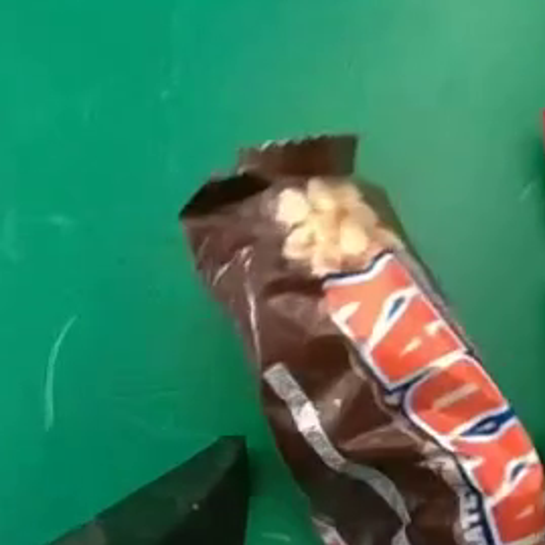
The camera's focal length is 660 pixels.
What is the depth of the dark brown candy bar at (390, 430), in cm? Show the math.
Actual span ≈ 3.2 cm
Opposite edges: (294, 479), (493, 379)
Span in pixels = √((493 - 294)² + (479 - 379)²) = 223 px
Depth = focal length × actual span / span in pixels = 660 × 3.2 / 223 = 9.5 cm
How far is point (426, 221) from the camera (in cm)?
11.8
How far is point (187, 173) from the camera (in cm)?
11.6
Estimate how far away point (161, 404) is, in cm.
11.4
